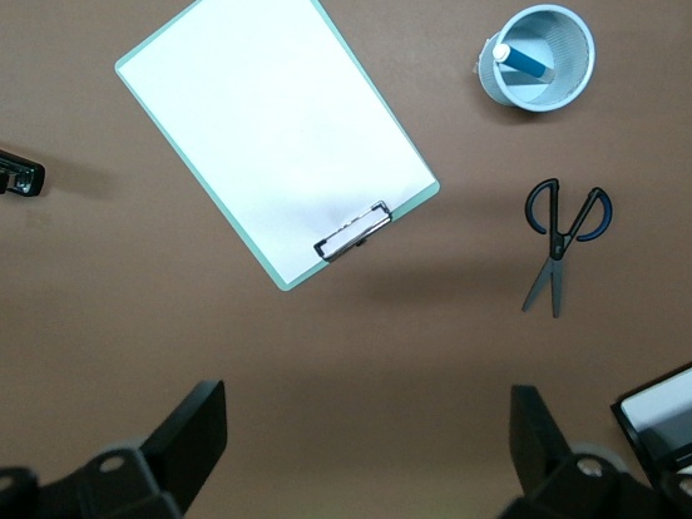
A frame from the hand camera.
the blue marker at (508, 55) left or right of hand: Right
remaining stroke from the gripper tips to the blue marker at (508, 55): 0.262 m
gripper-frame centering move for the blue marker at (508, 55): Right 0.101 m, up 0.169 m
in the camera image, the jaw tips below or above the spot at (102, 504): Above
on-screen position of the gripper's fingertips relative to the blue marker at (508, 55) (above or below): Below
